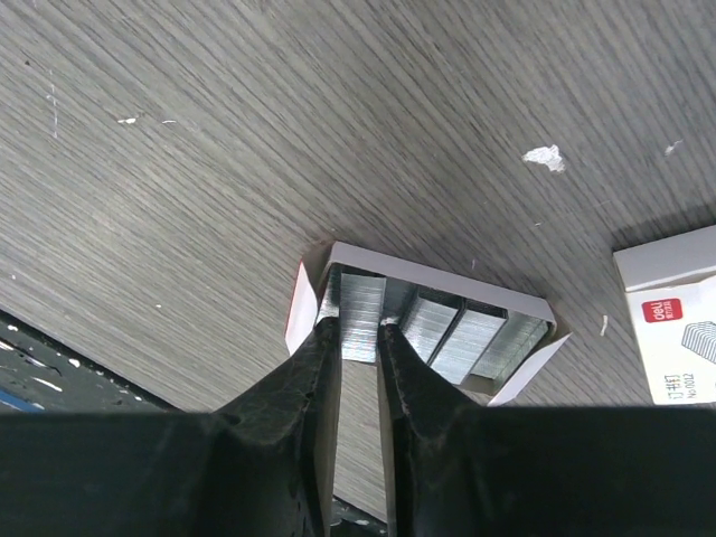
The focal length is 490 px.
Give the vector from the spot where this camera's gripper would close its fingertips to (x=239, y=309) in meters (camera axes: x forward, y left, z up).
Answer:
(0.020, 0.041, 0.006)

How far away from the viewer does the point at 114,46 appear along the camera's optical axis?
0.366 ft

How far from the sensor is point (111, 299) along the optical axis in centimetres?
17.5

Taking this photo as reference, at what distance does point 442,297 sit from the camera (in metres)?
0.137

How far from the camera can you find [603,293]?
0.141m

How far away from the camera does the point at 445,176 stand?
4.82 inches

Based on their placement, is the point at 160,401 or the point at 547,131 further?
the point at 160,401

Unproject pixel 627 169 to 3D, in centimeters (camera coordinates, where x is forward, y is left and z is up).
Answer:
(11.4, -6.4, 2.4)

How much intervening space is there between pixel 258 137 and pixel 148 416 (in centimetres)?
9.9

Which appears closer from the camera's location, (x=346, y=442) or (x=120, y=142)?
(x=120, y=142)

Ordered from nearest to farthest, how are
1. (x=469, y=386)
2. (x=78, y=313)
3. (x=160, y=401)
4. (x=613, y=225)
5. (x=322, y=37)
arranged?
(x=322, y=37)
(x=613, y=225)
(x=469, y=386)
(x=78, y=313)
(x=160, y=401)

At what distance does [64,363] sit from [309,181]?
153mm

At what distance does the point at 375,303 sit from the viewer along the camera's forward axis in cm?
13.8

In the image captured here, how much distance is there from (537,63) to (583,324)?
0.086m

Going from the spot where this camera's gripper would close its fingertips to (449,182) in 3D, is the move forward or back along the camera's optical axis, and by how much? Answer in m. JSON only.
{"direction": "back", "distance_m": 0.025}

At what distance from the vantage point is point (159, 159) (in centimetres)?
13.1

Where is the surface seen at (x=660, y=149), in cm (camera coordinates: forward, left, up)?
(10.9, -7.0, 2.7)

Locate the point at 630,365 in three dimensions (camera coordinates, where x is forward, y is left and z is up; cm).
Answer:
(16.1, -9.3, -3.3)

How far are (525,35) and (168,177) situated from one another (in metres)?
0.097

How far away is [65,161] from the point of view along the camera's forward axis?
136mm

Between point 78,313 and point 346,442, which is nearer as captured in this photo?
point 78,313

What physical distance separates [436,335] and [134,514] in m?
0.119

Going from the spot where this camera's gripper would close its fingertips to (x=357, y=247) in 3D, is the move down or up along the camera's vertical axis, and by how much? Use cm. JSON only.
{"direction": "up", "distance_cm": 2.6}

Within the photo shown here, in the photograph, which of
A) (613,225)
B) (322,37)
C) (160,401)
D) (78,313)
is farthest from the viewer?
(160,401)

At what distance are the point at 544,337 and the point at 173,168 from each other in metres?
0.115

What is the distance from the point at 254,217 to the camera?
140mm

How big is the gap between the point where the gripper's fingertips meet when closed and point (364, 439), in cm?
9.2
